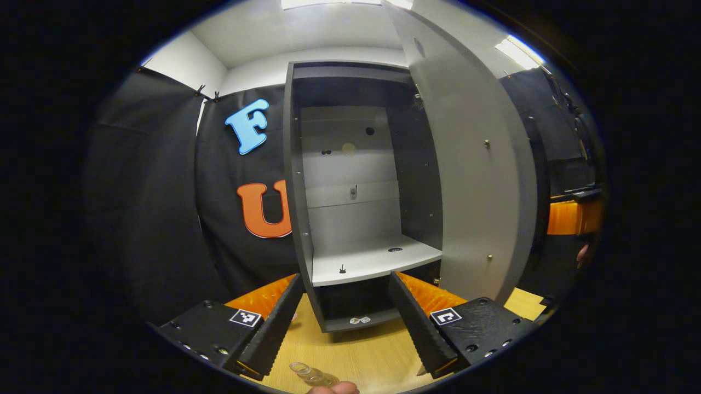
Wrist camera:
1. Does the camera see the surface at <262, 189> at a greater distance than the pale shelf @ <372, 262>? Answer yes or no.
yes
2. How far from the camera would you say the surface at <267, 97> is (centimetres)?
70.6 centimetres
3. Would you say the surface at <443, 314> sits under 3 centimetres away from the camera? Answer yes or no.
no
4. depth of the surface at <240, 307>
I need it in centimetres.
7.5 centimetres
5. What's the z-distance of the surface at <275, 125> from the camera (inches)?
28.5 inches
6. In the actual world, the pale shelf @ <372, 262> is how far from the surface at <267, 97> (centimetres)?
98.1 centimetres
